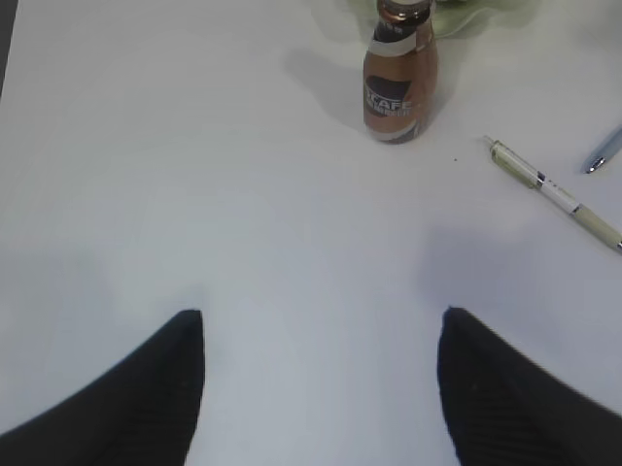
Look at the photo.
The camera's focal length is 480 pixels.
What is the projected distance from the fingertips to the pale blue pen near (x=601, y=159) along the approach direction in millimeters? A rough figure will do.
Answer: 286
What is the projected distance from the fingertips to the green-white pen near (x=503, y=155) along the approach direction in millimeters? A rough figure will do.
Answer: 298
lateral delta fingertips to the pale blue pen near (x=601, y=159)
I need it in millimeters. A rough figure will do.
Answer: right: 233
Compute the lateral displacement of the green-white pen near (x=503, y=155) from the center of the fingertips. I need it in millimeters. A rough figure will do.
Answer: right: 158
